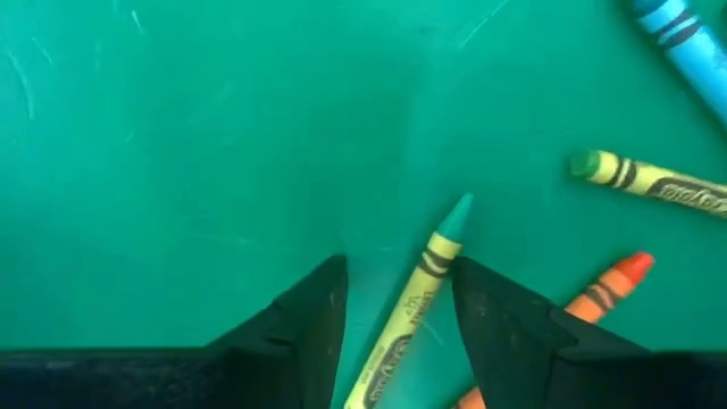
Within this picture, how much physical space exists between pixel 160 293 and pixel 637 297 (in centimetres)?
15.0

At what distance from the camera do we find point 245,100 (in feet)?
0.306

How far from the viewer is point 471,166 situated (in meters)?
0.103

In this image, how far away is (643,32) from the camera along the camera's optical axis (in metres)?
0.096

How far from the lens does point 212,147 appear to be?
0.096 metres

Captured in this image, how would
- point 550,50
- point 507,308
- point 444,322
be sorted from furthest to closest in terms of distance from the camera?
point 444,322 > point 550,50 > point 507,308

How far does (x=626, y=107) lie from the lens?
0.101 m

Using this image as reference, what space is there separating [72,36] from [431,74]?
3.43 inches

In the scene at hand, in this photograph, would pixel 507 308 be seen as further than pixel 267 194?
No

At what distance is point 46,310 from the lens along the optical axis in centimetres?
10.5

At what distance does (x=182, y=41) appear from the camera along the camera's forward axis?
8.8cm

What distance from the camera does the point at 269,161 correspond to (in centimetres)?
9.8

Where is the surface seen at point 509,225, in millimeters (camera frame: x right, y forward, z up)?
(42, 109, -5)

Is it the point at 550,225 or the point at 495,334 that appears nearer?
the point at 495,334

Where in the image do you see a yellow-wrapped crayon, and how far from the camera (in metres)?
(426,283), 0.105 metres

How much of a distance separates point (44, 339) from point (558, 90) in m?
0.163

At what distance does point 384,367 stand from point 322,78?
0.086 meters

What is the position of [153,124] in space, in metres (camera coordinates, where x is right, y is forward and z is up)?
(-0.054, 0.093, 0.021)
